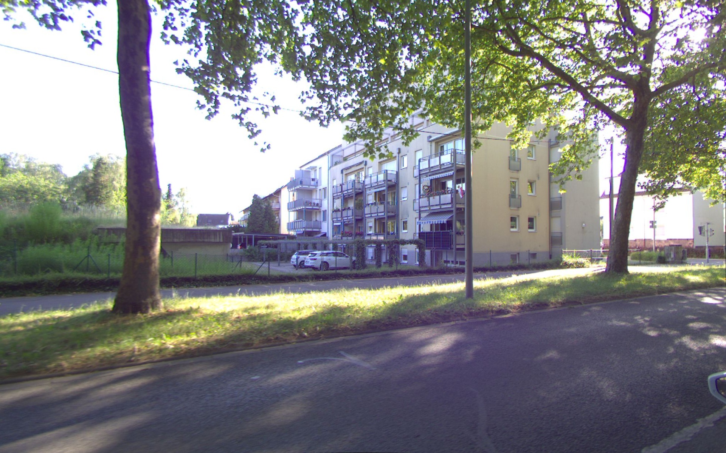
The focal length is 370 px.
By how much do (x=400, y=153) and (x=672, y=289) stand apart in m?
24.7

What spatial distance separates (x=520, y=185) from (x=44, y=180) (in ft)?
267

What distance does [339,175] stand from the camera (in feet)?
145

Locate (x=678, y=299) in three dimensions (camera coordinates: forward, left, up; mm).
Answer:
(8951, -7508, -1622)

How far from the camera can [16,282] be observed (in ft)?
33.9

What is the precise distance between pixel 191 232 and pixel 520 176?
76.8 feet

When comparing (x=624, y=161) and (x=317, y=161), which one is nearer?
(x=624, y=161)

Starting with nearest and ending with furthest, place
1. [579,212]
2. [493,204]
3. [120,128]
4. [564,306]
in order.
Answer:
[120,128] < [564,306] < [493,204] < [579,212]

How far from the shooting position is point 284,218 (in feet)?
218

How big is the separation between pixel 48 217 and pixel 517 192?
28.0 metres

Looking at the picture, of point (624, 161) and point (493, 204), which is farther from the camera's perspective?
point (493, 204)

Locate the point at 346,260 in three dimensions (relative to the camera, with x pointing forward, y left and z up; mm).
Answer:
(29906, 1538, -2415)

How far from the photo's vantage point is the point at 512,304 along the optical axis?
7643mm

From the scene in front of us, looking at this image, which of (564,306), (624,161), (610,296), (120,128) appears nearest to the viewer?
(120,128)

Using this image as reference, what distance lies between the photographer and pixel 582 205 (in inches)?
1200

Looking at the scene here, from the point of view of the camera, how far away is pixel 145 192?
19.4 feet

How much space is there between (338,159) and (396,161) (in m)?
15.5

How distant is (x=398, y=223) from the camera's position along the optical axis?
33.4 meters

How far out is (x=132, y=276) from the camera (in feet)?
19.7

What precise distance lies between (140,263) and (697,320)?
9.68 metres

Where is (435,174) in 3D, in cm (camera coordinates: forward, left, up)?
(2705, -507, 383)

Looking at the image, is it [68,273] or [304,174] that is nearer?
[68,273]

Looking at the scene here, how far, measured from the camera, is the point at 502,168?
1089 inches
